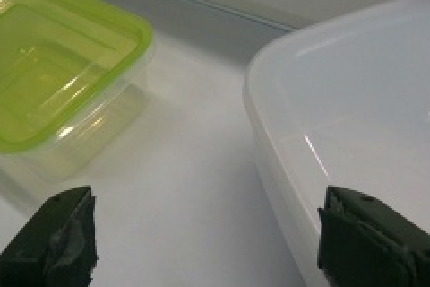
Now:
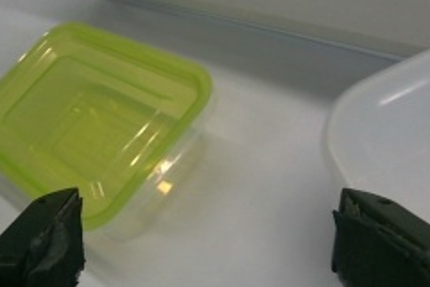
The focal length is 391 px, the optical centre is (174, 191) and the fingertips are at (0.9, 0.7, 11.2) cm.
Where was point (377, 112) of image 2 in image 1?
[291, 63]
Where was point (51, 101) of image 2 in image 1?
[1, 44]
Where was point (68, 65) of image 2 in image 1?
[23, 12]
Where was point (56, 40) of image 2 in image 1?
out of view
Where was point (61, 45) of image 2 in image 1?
out of view
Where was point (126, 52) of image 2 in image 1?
[79, 5]
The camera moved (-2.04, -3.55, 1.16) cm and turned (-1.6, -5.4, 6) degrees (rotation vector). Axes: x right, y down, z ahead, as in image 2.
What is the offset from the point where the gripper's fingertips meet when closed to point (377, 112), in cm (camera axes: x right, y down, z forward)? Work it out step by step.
In image 1: (291, 63)
Lens distortion: small
With the camera's turn undone = (291, 63) rotated by (1.6, 5.4, -6) degrees = (318, 32)
Parallax in y = 32 - 112 = -80 px
Pixels from centre = 32 - 191 = -159 px
Depth = (focal length * move down - pixels from centre * move ahead) / parallax = (391 * (-3.55) - (-159) * 1.16) / (-80) = (-1388.05 - (-184.44)) / (-80) = -1203.61 / (-80) = 15.0 cm
Right of the camera = (x - centre x) * depth / focal length = (377 - 174) * 15.0 / 391 = 7.8 cm
Down from the camera = (y - centre y) * depth / focal length = (112 - 191) * 15.0 / 391 = -3.0 cm
Offset = (right, down, depth) - fingertips = (7.8, -3.0, 15.0) - (0.9, 0.7, 11.2) = (6.9, -3.7, 3.8) cm
Would the fingertips close on that exact spot? no
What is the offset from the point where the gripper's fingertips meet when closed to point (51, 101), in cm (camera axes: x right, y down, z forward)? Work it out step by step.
In image 1: (1, 44)
Lens distortion: small
With the camera's turn undone = (1, 44) rotated by (1.6, 5.4, -6) degrees = (28, 54)
Parallax in y = 54 - 101 = -47 px
Pixels from centre = 54 - 191 = -137 px
Depth = (focal length * move down - pixels from centre * move ahead) / parallax = (391 * (-3.55) - (-137) * 1.16) / (-47) = (-1388.05 - (-158.92)) / (-47) = -1229.13 / (-47) = 26.2 cm
Right of the camera = (x - centre x) * depth / focal length = (51 - 174) * 26.2 / 391 = -8.2 cm
Down from the camera = (y - centre y) * depth / focal length = (101 - 191) * 26.2 / 391 = -6.0 cm
Offset = (right, down, depth) - fingertips = (-8.2, -6.0, 26.2) - (0.9, 0.7, 11.2) = (-9.1, -6.7, 15.0) cm
Would the fingertips close on that exact spot? no
